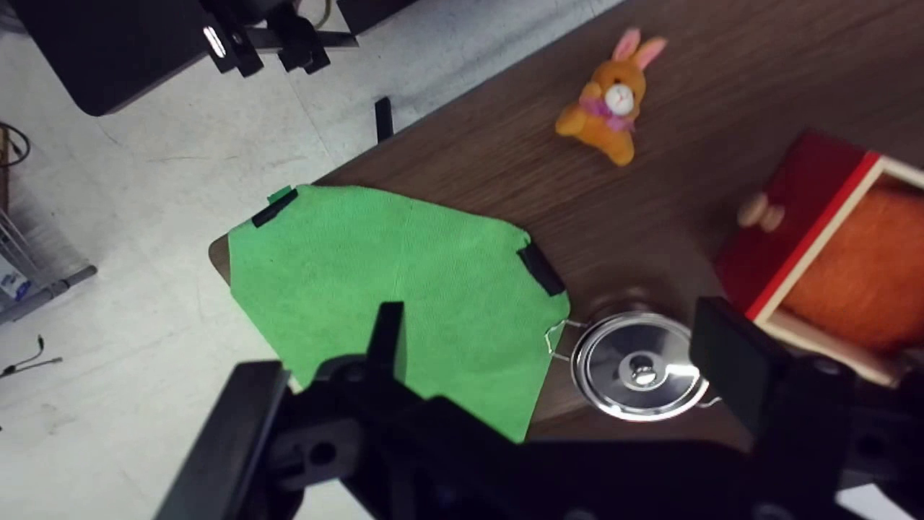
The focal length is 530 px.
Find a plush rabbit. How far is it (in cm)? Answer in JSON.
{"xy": [598, 118], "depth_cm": 33.4}
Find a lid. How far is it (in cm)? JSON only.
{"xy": [639, 381], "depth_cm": 42.5}
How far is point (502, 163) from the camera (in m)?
0.403
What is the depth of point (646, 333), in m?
0.410
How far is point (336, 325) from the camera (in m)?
0.487
